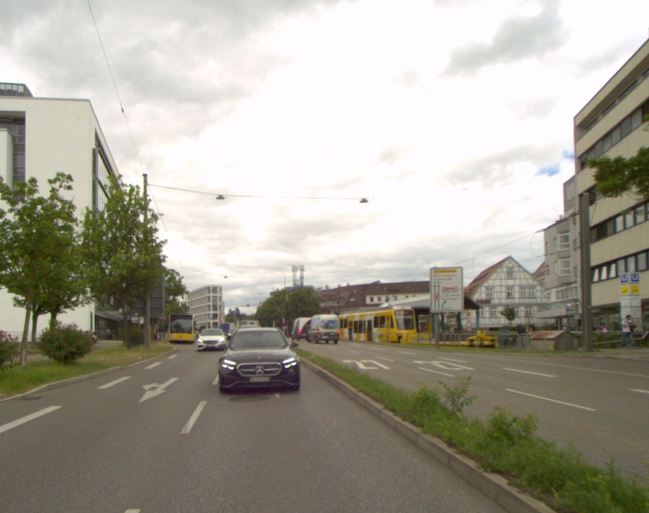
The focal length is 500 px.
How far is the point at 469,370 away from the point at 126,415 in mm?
12456

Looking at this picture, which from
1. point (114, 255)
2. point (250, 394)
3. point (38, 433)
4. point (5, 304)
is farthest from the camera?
point (5, 304)

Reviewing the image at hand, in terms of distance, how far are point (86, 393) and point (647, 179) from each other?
21445mm

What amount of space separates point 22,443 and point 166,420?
7.85ft

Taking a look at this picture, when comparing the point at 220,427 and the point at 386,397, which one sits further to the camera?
the point at 386,397

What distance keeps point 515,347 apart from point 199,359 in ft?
62.0

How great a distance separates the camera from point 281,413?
343 inches

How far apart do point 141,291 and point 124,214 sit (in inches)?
204

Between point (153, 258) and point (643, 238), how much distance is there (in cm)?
3764

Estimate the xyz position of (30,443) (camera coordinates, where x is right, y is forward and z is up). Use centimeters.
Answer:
(-447, 670, -278)

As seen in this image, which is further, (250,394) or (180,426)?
(250,394)

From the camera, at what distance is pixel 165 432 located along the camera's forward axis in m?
7.38

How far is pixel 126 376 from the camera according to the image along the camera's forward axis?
52.1 ft

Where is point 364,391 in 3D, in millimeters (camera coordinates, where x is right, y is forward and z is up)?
(729, 9789, -2716)

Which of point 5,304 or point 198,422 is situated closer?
point 198,422

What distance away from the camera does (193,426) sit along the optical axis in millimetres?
7825

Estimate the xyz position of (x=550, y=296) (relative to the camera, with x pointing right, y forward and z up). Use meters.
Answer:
(27.74, 65.92, -5.40)

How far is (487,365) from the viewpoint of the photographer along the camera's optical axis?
65.7ft

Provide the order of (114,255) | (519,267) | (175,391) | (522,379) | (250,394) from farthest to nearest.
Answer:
(519,267)
(114,255)
(522,379)
(175,391)
(250,394)

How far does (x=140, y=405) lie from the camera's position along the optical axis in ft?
32.6

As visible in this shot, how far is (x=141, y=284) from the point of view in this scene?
28164 millimetres

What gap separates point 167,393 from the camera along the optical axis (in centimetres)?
1184

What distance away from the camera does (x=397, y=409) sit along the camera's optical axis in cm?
769
